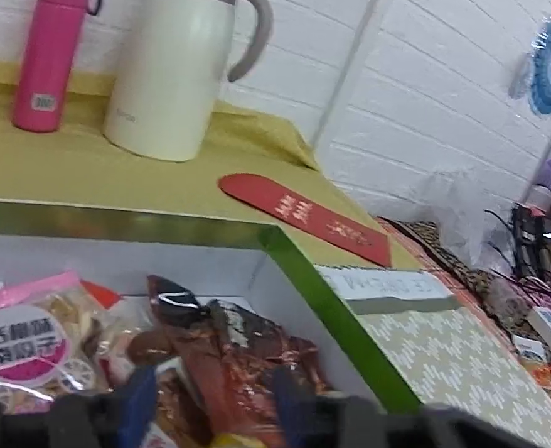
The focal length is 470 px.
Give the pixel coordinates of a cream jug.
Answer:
[179, 56]

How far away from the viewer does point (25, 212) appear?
240 millimetres

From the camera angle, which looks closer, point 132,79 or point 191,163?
point 132,79

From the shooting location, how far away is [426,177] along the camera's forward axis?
1028 mm

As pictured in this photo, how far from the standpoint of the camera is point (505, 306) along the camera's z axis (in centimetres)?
79.3

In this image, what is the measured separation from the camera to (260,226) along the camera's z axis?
33.3 centimetres

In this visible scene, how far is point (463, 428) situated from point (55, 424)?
8.3cm

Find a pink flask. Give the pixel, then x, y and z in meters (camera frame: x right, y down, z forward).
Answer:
[53,49], at (-0.249, -0.207, 0.470)

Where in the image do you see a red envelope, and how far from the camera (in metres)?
(304,215), 0.570 metres

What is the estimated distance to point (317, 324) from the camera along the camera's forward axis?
295mm

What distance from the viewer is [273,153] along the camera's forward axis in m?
0.745

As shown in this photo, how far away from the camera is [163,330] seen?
0.244 m

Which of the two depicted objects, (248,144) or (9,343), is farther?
(248,144)

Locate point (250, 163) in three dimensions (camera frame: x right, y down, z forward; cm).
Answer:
(-3.5, -8.6, 66.6)

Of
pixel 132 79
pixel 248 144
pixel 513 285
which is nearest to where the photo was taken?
pixel 132 79

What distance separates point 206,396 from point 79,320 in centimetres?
7.6

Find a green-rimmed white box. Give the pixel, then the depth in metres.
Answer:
(66, 213), 0.254 metres

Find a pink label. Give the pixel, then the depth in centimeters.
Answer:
(21, 339), 17.8 centimeters

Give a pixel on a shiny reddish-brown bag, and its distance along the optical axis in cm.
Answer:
(246, 357), 25.3 cm

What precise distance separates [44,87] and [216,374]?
429 mm

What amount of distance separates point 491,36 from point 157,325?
0.962 m

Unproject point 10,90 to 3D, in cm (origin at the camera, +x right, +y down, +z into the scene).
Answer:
(-33.4, -17.8, 51.6)

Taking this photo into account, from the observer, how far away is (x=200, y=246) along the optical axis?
1.037 ft
